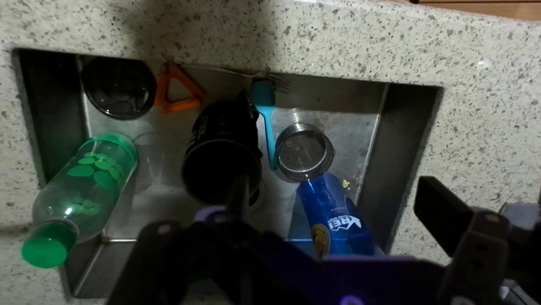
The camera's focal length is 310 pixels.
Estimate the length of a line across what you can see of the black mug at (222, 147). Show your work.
Physical span ≈ 8.9 cm
Edges: (187, 147), (258, 147)
Span in the image = 258 - 187 = 71 px
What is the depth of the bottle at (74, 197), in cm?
37.6
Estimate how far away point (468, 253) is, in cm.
8.9
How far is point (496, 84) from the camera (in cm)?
42.4
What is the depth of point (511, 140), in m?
0.468
